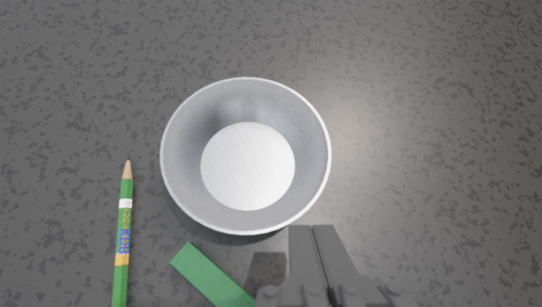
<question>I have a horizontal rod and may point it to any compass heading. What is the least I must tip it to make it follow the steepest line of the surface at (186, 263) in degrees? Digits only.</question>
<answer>0</answer>
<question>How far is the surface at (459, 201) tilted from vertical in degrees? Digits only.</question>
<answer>90</answer>
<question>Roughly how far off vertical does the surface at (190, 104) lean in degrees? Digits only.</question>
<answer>12</answer>
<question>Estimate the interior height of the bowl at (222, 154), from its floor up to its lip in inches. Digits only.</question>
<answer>1.4</answer>
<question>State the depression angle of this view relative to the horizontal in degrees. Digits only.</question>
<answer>67</answer>
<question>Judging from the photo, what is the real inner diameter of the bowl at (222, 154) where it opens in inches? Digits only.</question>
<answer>4.6</answer>
